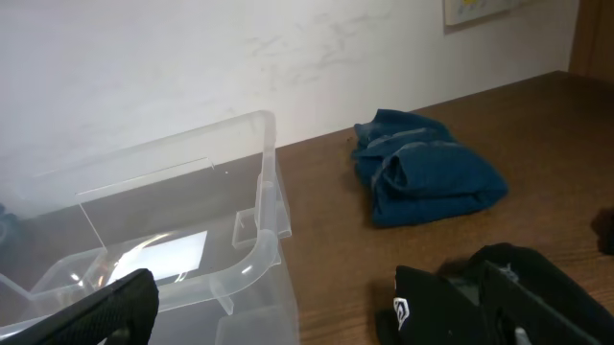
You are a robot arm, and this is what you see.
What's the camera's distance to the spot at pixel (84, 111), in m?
I'd say 0.562 meters.

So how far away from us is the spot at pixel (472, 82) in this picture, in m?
I'd say 0.602 meters.

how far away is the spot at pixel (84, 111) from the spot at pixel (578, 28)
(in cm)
Looks like 91.8 centimeters.

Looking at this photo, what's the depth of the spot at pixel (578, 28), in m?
It's 0.568 meters away.

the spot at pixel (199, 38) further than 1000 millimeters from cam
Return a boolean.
False

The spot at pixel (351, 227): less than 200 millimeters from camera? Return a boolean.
False

